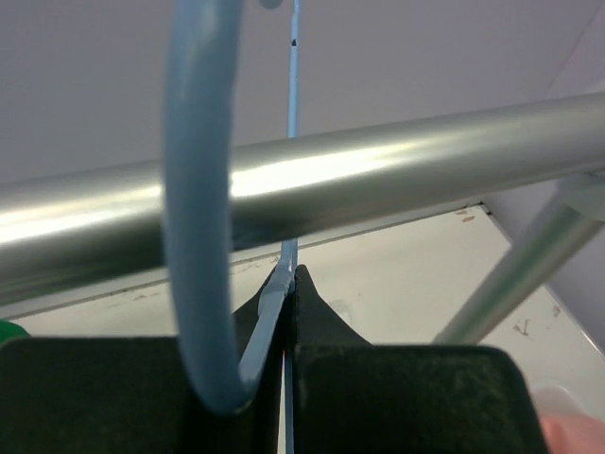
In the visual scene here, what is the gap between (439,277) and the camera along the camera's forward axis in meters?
0.652

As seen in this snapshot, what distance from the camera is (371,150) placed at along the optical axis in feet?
0.230

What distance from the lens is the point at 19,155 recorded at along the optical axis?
1.324 ft

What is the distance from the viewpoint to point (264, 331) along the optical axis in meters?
0.085

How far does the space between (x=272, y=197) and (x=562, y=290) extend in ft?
2.542

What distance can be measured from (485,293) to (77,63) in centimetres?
40.6

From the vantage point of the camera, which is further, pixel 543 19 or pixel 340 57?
pixel 543 19

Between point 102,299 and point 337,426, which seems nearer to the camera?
point 337,426

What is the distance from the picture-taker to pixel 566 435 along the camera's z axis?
37.8cm

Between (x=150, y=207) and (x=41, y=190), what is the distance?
0.055 ft

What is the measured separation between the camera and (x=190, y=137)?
4.1 cm

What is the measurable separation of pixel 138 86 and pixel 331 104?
23.7 centimetres

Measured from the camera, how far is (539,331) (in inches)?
23.58

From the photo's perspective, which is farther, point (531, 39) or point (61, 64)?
point (531, 39)

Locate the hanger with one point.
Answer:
(200, 189)

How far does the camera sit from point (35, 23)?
1.048ft

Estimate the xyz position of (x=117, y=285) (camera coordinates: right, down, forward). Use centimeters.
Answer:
(-31.6, 9.1, 60.6)

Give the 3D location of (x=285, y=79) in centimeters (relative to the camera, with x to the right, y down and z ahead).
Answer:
(-2.7, -18.0, 44.1)
